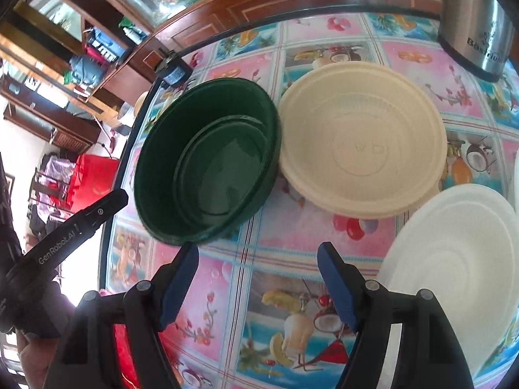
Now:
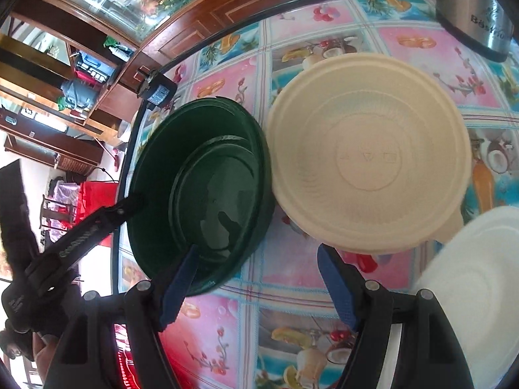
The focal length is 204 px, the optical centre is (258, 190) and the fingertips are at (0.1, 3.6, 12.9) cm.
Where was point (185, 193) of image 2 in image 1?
[191, 165]
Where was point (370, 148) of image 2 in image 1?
[362, 141]
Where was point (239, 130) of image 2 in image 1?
[254, 109]
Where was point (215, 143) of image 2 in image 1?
[226, 121]
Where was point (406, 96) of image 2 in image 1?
[398, 100]
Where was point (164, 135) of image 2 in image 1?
[177, 110]
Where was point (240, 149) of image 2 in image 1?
[249, 128]
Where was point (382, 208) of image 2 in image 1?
[370, 189]
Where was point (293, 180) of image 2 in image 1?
[297, 157]
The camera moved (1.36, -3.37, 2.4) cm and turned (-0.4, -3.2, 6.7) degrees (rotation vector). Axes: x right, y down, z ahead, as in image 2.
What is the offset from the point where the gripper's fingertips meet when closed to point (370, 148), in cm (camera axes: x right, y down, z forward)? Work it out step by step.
In image 1: (362, 141)
Lens distortion: too large to triangulate
Depth ≈ 15.1 cm
Right of the camera ≈ 9.4 cm
Down from the camera ≈ -3.6 cm
From the fingertips = (right, down, depth) − fingertips = (9.4, -3.6, 15.1) − (0.1, 3.6, 12.9) = (9.3, -7.2, 2.2) cm
Would the fingertips close on that exact spot? no
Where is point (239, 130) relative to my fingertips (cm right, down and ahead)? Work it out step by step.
In image 1: (254, 109)
Lens distortion: too large to triangulate
Depth ≈ 19.8 cm
Right of the camera ≈ -1.9 cm
Down from the camera ≈ -6.1 cm
From the fingertips = (right, down, depth) − fingertips = (-1.9, -6.1, 19.8) − (0.1, 3.6, 12.9) = (-2.0, -9.7, 6.9) cm
Would the fingertips close on that exact spot? no
